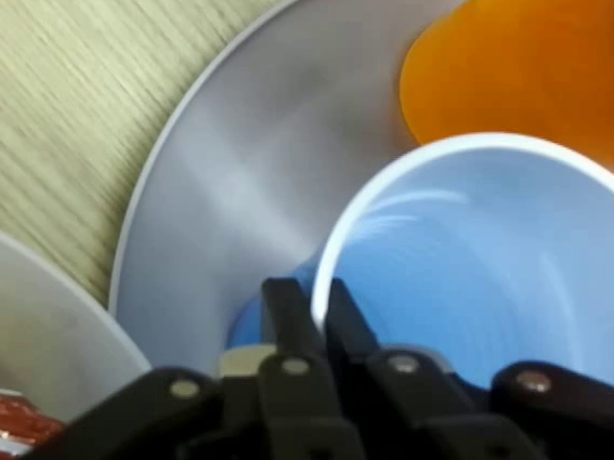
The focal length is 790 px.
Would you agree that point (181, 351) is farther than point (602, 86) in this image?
Yes

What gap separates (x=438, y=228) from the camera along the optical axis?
0.213 m

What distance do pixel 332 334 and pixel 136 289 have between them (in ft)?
0.397

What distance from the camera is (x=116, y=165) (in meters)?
0.256

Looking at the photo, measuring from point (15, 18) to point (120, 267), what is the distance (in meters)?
0.086

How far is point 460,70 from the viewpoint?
0.857ft

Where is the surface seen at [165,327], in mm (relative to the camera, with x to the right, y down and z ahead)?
(-47, 32, 258)

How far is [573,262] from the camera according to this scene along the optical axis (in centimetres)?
19.6

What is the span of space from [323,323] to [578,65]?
10.2 cm

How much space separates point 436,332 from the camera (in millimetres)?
238

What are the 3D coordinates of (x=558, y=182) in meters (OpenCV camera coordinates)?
(0.052, -0.010, 0.181)

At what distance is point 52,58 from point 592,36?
15.4cm

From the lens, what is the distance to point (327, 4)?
287mm

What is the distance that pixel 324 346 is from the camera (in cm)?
14.1

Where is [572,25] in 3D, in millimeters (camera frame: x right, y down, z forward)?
(63, -50, 210)

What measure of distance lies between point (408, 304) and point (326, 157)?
6.9 cm

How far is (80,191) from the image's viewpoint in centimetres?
25.1

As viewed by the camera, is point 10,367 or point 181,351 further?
point 181,351

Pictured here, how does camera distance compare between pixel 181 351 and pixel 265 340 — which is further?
pixel 181 351

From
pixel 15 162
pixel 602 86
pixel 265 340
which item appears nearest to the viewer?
pixel 265 340

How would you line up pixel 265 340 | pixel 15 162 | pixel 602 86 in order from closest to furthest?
pixel 265 340 < pixel 602 86 < pixel 15 162

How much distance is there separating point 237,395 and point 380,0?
20.2 centimetres

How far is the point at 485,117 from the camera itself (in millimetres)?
256
